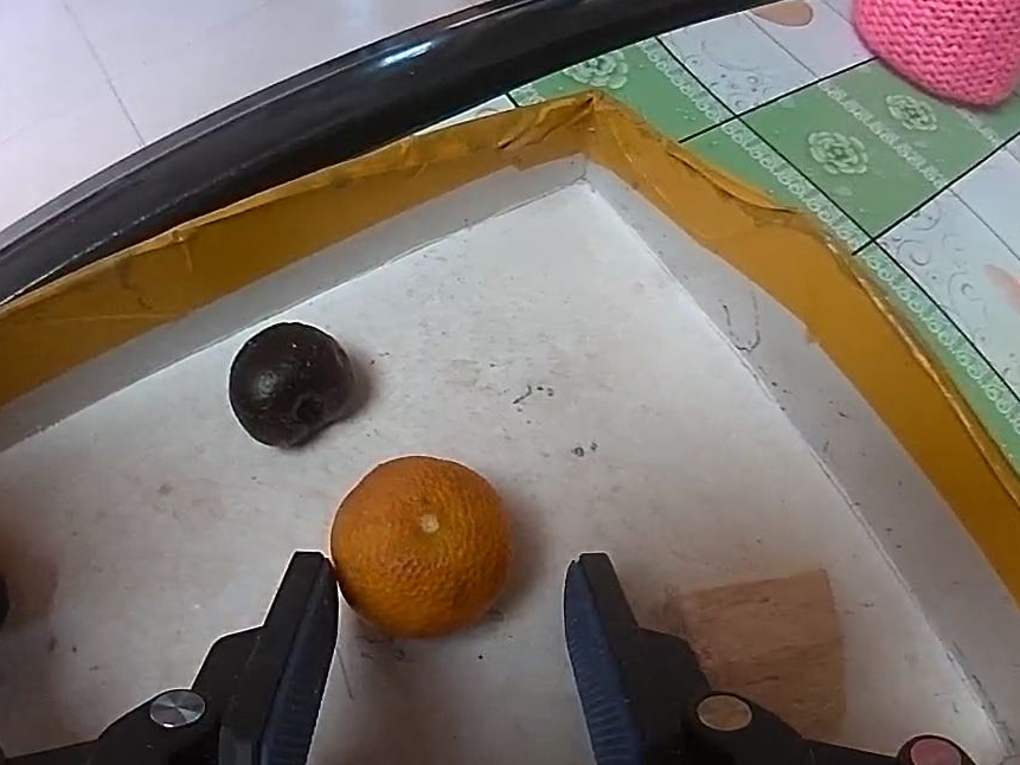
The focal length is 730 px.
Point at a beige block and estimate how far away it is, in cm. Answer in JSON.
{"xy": [768, 638], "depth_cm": 9.8}
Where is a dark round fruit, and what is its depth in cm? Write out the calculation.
Location: (294, 381)
Endpoints: (237, 418), (340, 347)
Size in pixels = sqrt((340 - 237)^2 + (418 - 347)^2) = 125 px
Physical size: about 2.6 cm
Distance = focal length * physical size / size in pixels = 730 * 2.6 / 125 = 15.2 cm
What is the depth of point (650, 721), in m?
0.08
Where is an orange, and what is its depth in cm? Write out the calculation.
Location: (419, 537)
Endpoints: (420, 457), (420, 636)
Size in pixels = 636 - 457 = 179 px
Physical size: about 3.0 cm
Distance = focal length * physical size / size in pixels = 730 * 3.0 / 179 = 12.2 cm
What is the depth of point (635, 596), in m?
0.13
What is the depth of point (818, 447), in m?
0.14
